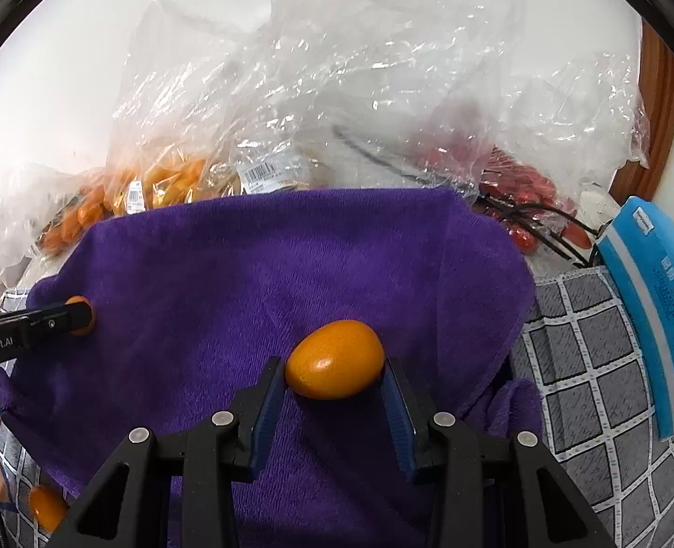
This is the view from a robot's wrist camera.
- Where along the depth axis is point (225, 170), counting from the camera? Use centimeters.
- 21.9 centimeters or so.
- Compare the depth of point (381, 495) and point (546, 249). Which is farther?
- Point (546, 249) is the farther one.
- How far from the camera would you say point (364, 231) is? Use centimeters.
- The depth is 18.0 centimeters.
